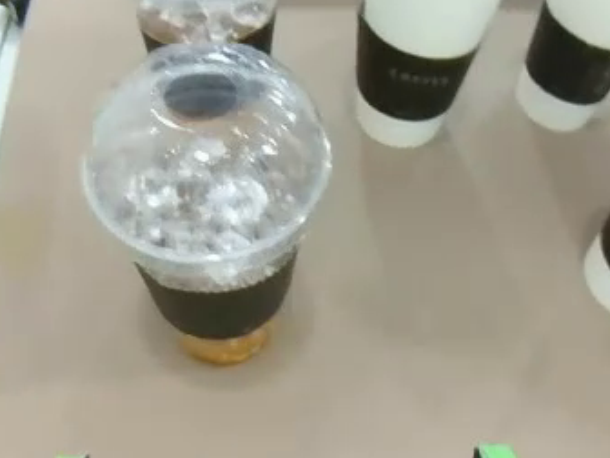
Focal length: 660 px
> camera to the spot at pixel (x=300, y=448) distance pls
Report lengths in centimetres. Digits only.
32.3
> camera to the spot at pixel (x=276, y=389) distance pls
Report lengths in centimetres. Digits only.
34.0
> camera to the spot at pixel (x=373, y=204) distance pls
Report lengths in centimetres. Digits only.
40.8
> camera to the spot at pixel (x=536, y=340) distance pls
Report lengths in centimetres. Digits only.
36.3
> camera to the spot at pixel (x=229, y=100) distance pls
Report lengths in centimetres. Digits only.
22.3
> camera to the spot at pixel (x=95, y=184) distance pls
Report lengths in centimetres. Digits only.
21.8
> If I'm looking through this camera, how far away is the spot at pixel (x=29, y=426) (centimetres)? Digits only.
31.8
> Distance, the spot at pixel (x=536, y=340) to the spot at pixel (x=95, y=184) (centimetres)? Digits only.
26.5
